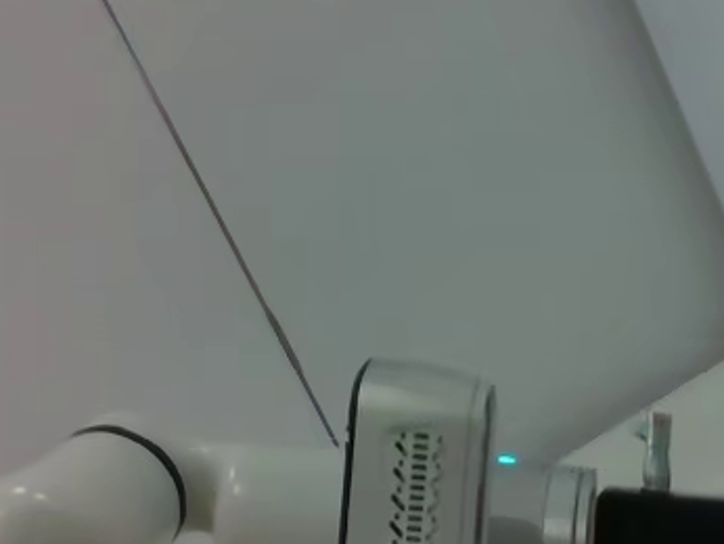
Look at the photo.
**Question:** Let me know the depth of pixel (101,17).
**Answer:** about 95.3 centimeters

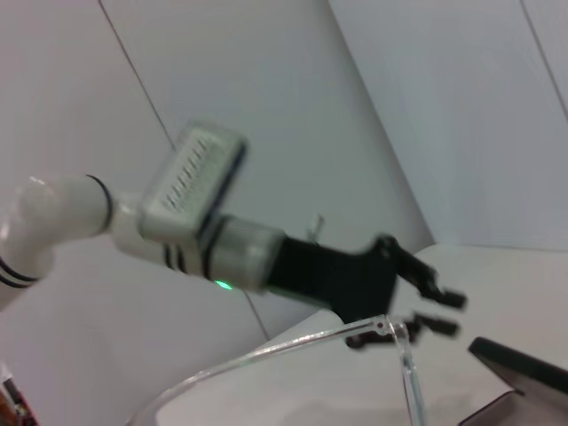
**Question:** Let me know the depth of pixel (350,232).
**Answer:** about 106.8 centimeters

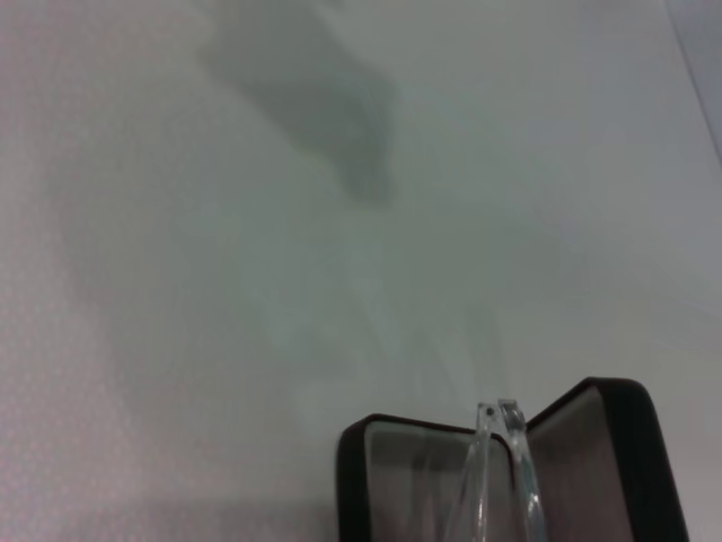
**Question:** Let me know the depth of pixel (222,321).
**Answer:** about 22.8 centimeters

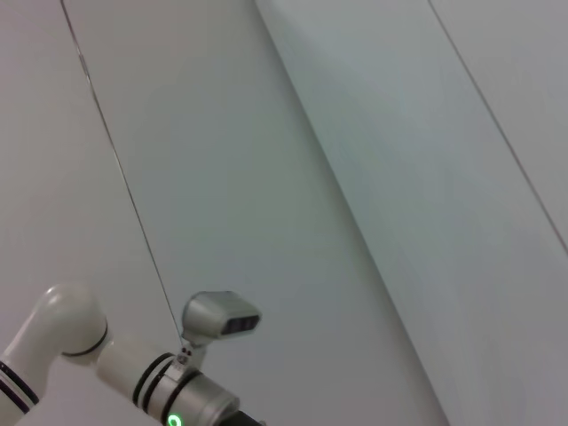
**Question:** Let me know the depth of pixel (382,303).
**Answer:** about 100.6 centimeters

